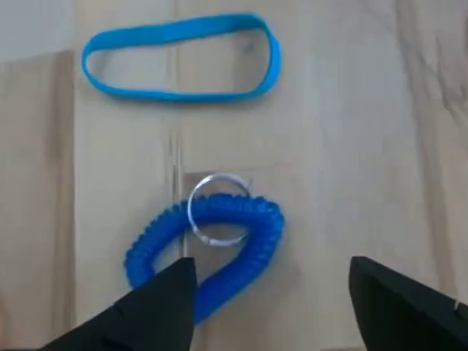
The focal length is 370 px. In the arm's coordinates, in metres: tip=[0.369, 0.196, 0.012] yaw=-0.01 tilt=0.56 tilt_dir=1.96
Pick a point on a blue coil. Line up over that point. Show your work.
Blue coil: pixel (220, 208)
Where the gripper would land: (288, 268)
Error right in the image ≈ -0.021 m
Error up in the image ≈ 0.020 m
Image right, in the arm's axes = (cos(yaw), sin(yaw)) = (cos(-0.01), sin(-0.01)) = (1.000, -0.010)
Image up, in the arm's axes = (-sin(yaw), cos(yaw)) = (0.010, 1.000)
Move = error right × image right + error up × image up = -0.021 × (1.000, -0.010) + 0.020 × (0.010, 1.000) = (-0.021, 0.020) m
Goal = tip + move = (0.369, 0.196) + (-0.021, 0.020) = (0.348, 0.216) m
Length of the move = √((-0.021)² + 0.020²) = 0.029 m
Lined up before moving (within 0.02 m)? 0.029 ≥ 0.02, so no
